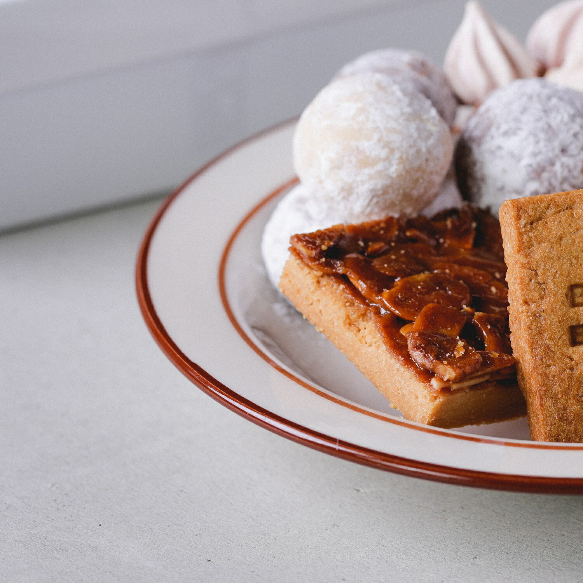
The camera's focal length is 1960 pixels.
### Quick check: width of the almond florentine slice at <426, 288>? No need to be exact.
approx. 4 centimetres

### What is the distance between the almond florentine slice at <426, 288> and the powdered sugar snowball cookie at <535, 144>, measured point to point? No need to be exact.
approx. 4 centimetres

